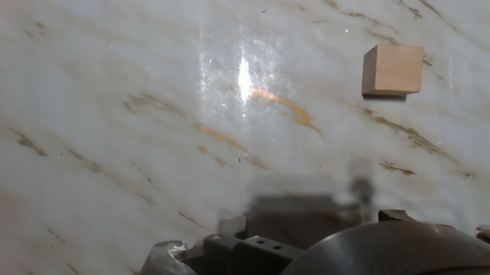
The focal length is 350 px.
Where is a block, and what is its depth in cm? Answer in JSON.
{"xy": [392, 71], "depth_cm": 37.6}
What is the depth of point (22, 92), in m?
0.424
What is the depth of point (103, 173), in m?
0.427
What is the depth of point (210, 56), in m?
0.424
